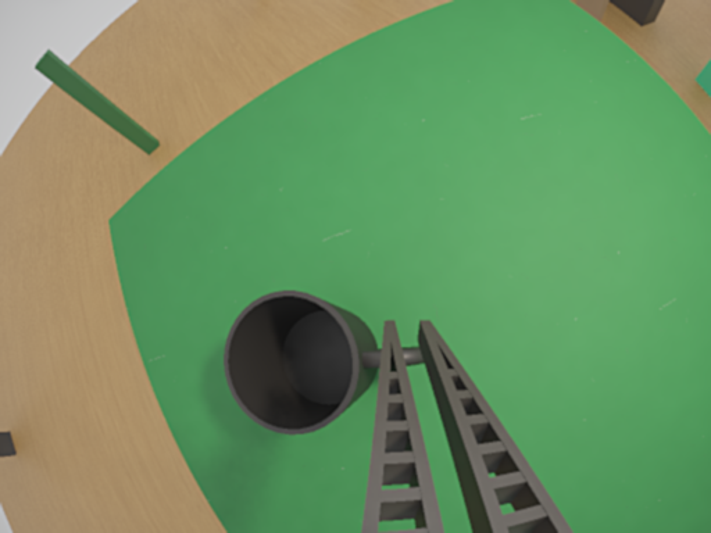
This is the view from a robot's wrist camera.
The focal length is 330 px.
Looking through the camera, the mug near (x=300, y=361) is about 239 mm away.
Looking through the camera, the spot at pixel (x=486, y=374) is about 215 mm away.
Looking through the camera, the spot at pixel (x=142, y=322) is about 282 mm away.
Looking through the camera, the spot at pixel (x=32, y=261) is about 1564 mm away.
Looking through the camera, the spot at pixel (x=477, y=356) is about 220 mm away.
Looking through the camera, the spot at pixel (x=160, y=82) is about 1614 mm away.
